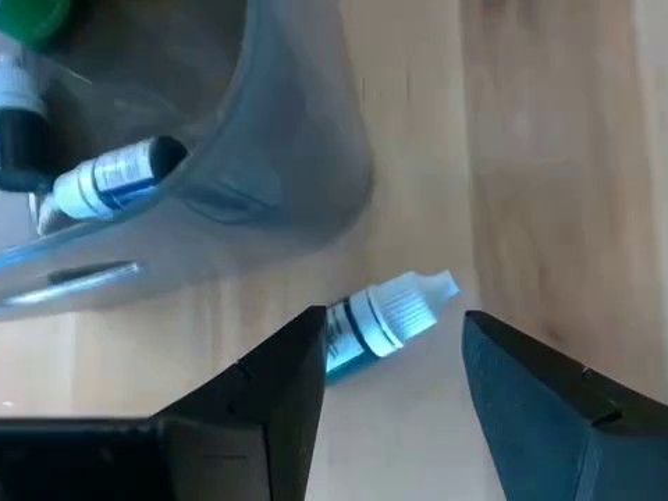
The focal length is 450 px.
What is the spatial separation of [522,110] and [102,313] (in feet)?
0.475

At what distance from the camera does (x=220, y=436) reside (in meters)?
0.045

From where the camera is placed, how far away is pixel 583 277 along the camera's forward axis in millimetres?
107

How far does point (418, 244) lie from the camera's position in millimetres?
122

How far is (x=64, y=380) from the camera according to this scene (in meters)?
0.156

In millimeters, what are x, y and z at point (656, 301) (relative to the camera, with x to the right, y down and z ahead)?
(76, 12, 101)

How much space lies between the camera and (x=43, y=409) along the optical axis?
158 mm

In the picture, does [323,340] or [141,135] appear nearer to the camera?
[323,340]

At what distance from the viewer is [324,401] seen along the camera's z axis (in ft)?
0.411

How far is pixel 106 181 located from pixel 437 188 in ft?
0.312

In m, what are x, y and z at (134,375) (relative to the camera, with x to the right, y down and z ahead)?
(-0.064, 0.040, 0.147)

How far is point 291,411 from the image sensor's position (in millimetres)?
72

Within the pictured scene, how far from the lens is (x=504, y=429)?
0.266 ft

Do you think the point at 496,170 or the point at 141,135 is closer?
the point at 496,170

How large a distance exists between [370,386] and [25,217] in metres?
0.139

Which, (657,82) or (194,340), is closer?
(657,82)

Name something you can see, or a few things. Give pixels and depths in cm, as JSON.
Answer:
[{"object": "small white-capped blue food-coloring bottle", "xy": [384, 319], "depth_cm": 10.2}]

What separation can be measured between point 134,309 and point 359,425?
0.082 meters
